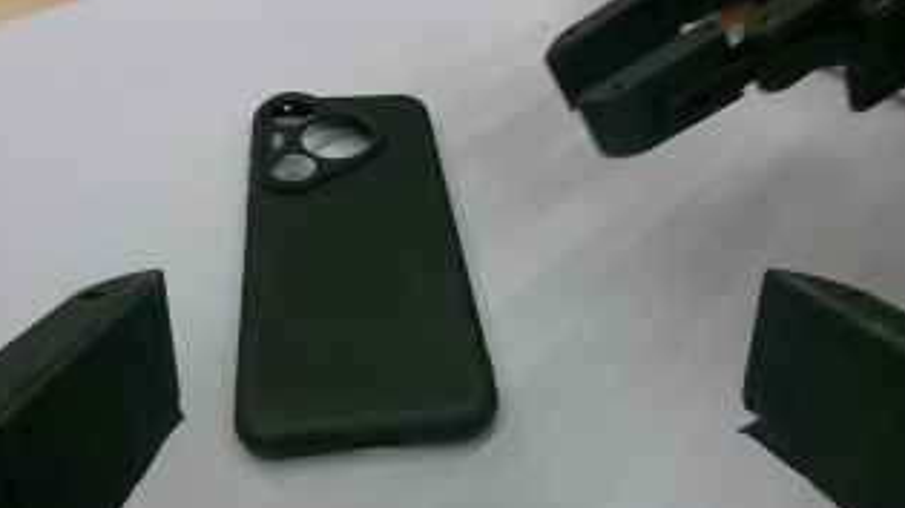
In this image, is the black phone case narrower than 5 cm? No
